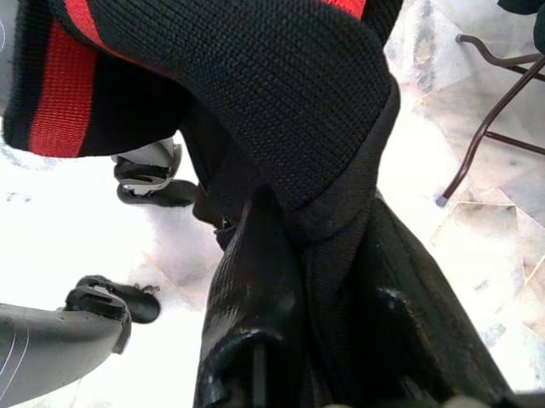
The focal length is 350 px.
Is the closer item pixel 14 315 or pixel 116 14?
pixel 116 14

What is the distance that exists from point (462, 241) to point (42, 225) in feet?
3.552

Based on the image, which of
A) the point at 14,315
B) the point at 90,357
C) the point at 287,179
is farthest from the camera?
the point at 90,357

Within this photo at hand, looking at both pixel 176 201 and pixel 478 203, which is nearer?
pixel 176 201

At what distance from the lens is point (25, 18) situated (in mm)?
83

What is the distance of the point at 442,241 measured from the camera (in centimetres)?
95.9

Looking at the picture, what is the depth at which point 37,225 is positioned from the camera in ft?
2.556

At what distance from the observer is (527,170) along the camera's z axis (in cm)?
106.2

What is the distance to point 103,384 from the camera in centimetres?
73.3

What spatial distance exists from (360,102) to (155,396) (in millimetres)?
863

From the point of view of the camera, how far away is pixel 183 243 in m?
0.823

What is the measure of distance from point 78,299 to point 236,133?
46.3 centimetres

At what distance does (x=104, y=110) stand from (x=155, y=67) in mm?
53

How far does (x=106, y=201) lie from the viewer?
81.5cm

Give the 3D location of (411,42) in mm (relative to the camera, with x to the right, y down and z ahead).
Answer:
(439, -504, 1085)

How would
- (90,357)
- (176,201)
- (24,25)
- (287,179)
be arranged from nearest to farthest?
(287,179) → (24,25) → (90,357) → (176,201)

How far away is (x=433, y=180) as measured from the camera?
3.258 ft

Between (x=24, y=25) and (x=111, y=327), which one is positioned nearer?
(x=24, y=25)

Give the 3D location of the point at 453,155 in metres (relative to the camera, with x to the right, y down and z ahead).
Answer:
(0.537, -0.134, 1.022)

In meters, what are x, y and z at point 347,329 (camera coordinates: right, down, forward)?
(0.013, 0.023, 0.061)

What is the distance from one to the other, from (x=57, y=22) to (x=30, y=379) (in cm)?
33.3

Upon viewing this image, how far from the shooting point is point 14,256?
75.7 centimetres

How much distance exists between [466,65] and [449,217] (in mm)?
516
